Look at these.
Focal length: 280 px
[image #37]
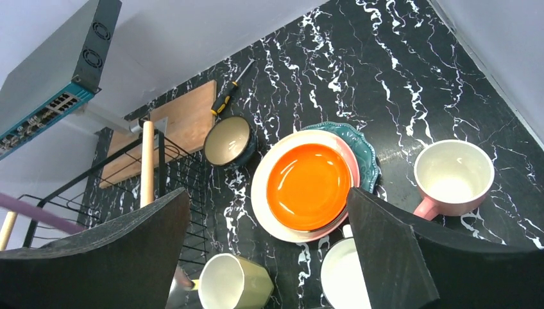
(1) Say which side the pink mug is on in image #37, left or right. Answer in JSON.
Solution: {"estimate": "right"}
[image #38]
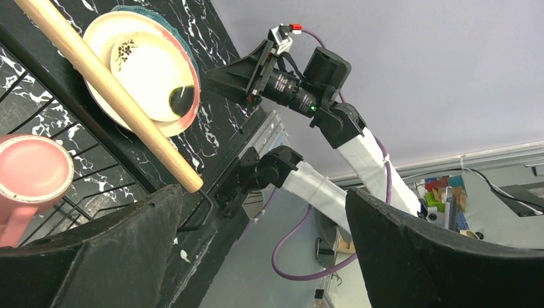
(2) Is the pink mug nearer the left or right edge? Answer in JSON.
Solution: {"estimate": "left"}
